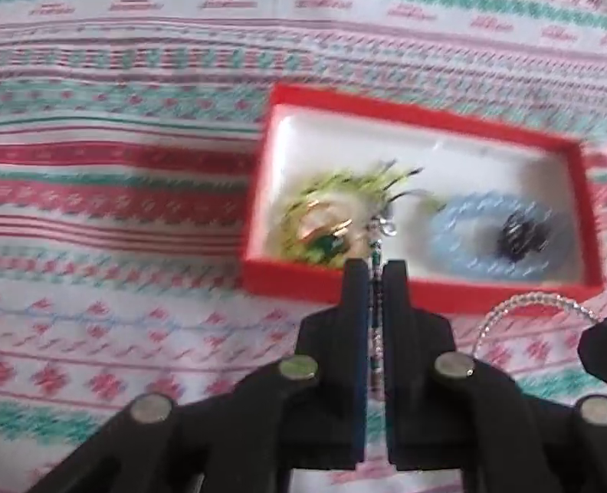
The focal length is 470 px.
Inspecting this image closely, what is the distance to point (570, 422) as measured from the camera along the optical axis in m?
0.067

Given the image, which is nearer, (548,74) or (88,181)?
(88,181)

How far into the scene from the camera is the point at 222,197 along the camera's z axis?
0.859 ft

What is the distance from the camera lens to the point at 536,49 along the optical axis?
0.339m

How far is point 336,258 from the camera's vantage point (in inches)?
8.06

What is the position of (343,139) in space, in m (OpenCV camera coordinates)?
(0.020, -0.054, 0.237)

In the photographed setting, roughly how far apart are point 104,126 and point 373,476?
234mm

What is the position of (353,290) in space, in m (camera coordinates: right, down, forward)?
(0.011, 0.010, 0.109)

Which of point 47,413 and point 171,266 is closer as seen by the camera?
point 47,413

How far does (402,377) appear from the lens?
84 millimetres

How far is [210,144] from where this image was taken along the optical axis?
267mm

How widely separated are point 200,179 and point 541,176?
0.638ft

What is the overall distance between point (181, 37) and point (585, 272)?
0.283m

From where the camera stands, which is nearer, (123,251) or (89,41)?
(123,251)

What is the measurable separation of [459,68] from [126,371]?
29.9 centimetres

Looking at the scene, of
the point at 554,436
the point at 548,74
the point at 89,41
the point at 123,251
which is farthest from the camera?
the point at 548,74

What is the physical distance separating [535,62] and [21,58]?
0.394 metres

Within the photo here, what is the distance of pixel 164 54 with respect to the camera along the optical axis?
0.272 meters

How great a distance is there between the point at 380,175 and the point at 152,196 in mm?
124

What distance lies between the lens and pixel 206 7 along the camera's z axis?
30.7 cm

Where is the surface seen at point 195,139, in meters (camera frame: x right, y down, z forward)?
(-0.064, -0.060, 0.265)

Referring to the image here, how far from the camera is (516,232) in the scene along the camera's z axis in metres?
0.218

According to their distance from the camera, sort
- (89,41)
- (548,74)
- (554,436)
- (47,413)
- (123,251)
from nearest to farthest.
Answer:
(554,436)
(47,413)
(123,251)
(89,41)
(548,74)
